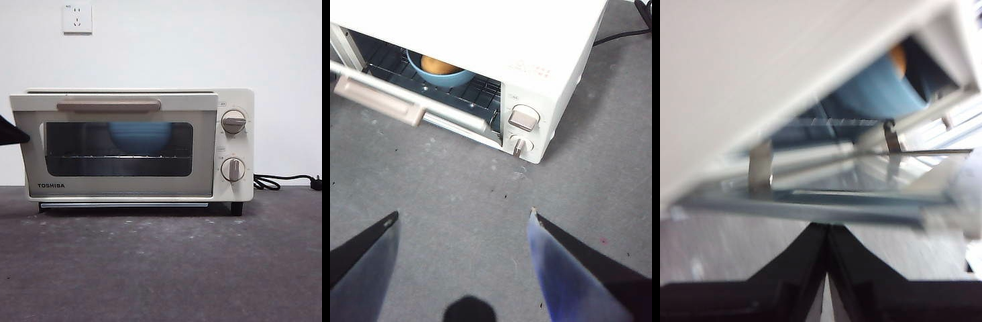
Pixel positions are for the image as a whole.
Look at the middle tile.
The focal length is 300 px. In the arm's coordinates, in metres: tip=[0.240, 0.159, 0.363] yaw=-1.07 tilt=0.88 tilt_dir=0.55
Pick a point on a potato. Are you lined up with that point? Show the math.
Potato: pixel (438, 65)
Going straight down, the gripper lands at: (474, 297)
Gap right in the picture ≈ -0.043 m
Gap up in the picture ≈ 0.264 m
Picture right, in the arm's axes = (cos(yaw), sin(yaw)) = (cos(-1.07), sin(-1.07)) = (0.480, -0.877)
Picture up, in the arm's axes = (-sin(yaw), cos(yaw)) = (0.877, 0.480)
Move = gap right × picture right + gap up × picture up = -0.043 × (0.480, -0.877) + 0.264 × (0.877, 0.480) = (0.211, 0.164) m
Target = tip + move = (0.240, 0.159) + (0.211, 0.164) = (0.451, 0.323) m
Distance to move = √(0.211² + 0.164²) = 0.267 m
Lined up (within 0.02 m)? 0.267 ≥ 0.02, so no
